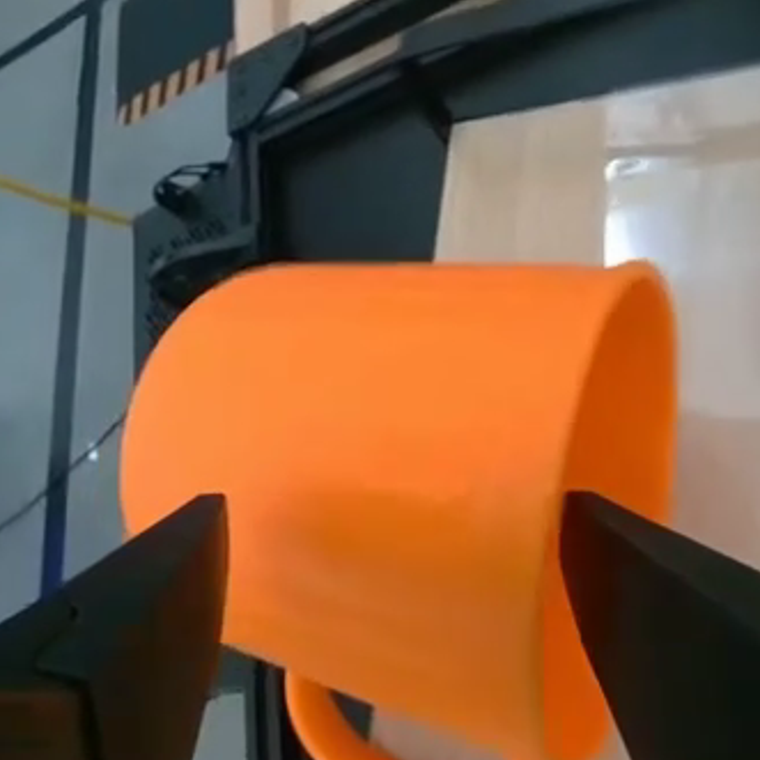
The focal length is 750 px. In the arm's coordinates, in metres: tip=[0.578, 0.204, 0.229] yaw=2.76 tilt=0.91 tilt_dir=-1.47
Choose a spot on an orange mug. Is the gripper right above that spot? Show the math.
Orange mug: pixel (386, 398)
Spot straight below the gripper: (402, 534)
Error right in the picture ~ -0.001 m
Error up in the picture ~ 0.021 m
Picture right, in the arm's axes = (cos(yaw), sin(yaw)) = (cos(2.76), sin(2.76)) = (-0.928, 0.372)
Picture up, in the arm's axes = (-sin(yaw), cos(yaw)) = (-0.372, -0.928)
Move = error right * picture right + error up * picture up = -0.001 * (-0.928, 0.372) + 0.021 * (-0.372, -0.928) = (-0.007, -0.020) m
Goal = tip + move = (0.578, 0.204) + (-0.007, -0.020) = (0.571, 0.184) m
Length of the move = sqrt((-0.007)**2 + (-0.020)**2) = 0.021 m
Lined up (within 0.02 m)? 0.021 >= 0.02, so no
